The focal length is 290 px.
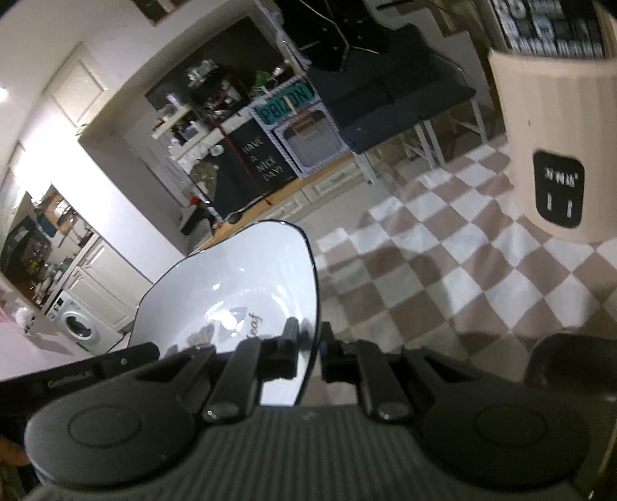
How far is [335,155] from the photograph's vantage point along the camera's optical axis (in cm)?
180.7

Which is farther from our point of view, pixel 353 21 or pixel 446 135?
pixel 446 135

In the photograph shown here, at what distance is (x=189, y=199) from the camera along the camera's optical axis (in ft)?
7.412

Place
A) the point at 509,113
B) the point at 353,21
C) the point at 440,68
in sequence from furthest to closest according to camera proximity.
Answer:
the point at 440,68 → the point at 353,21 → the point at 509,113

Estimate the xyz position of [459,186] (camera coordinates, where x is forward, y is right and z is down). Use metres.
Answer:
(0.318, 0.189, -0.095)

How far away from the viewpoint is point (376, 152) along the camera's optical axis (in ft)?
5.609

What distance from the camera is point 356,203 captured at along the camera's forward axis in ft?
5.907

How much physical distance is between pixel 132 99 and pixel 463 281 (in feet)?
7.607

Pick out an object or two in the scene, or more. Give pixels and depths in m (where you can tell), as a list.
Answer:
- bowl (239, 281): 0.209 m
- beige ribbed appliance (555, 154)

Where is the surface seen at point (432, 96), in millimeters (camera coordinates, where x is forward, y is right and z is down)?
(1362, 717, -963)

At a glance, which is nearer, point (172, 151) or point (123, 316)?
point (172, 151)

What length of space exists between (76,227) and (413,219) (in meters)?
3.044

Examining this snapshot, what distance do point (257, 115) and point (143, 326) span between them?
1684mm

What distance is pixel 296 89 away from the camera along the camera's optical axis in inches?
59.38

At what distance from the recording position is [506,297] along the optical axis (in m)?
0.203

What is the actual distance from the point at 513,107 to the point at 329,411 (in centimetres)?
29.1

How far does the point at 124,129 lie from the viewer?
5.853 feet

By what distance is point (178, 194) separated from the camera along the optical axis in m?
2.218
